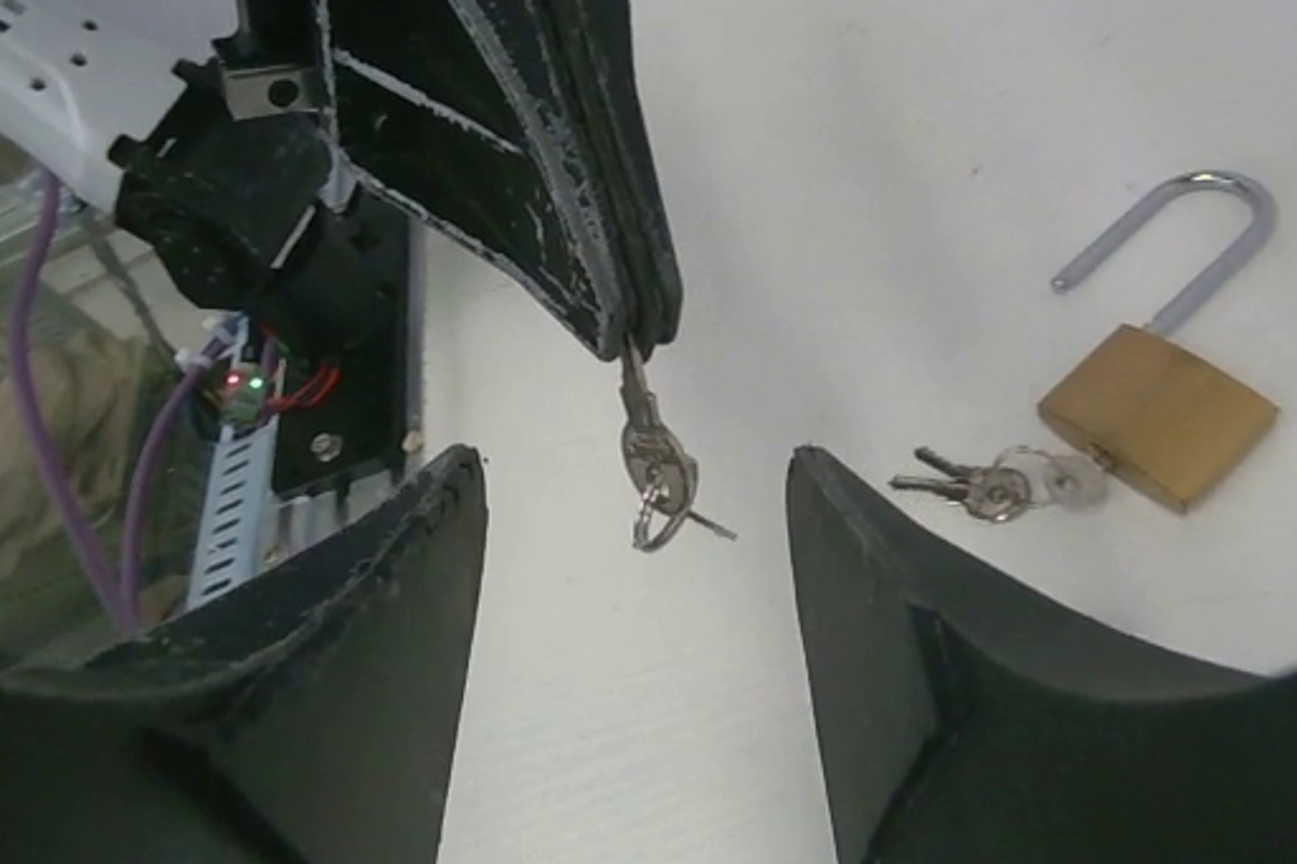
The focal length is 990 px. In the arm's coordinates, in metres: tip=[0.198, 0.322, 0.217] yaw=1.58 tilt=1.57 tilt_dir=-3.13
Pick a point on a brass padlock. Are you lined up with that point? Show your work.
Brass padlock: at (1146, 406)
Where the gripper would land, going straight down: (673, 512)
Error right in the picture ≈ 0.103 m
Error up in the picture ≈ 0.106 m
Picture right, in the arm's axes = (cos(yaw), sin(yaw)) = (cos(1.58), sin(1.58)) = (-0.009, 1.000)
Picture up, in the arm's axes = (-sin(yaw), cos(yaw)) = (-1.000, -0.009)
Move = error right × picture right + error up × picture up = 0.103 × (-0.009, 1.000) + 0.106 × (-1.000, -0.009) = (-0.107, 0.102) m
Goal = tip + move = (0.198, 0.322) + (-0.107, 0.102) = (0.091, 0.424) m
Length of the move = √((-0.107)² + 0.102²) = 0.148 m
Lined up (within 0.02 m)? 0.148 ≥ 0.02, so no
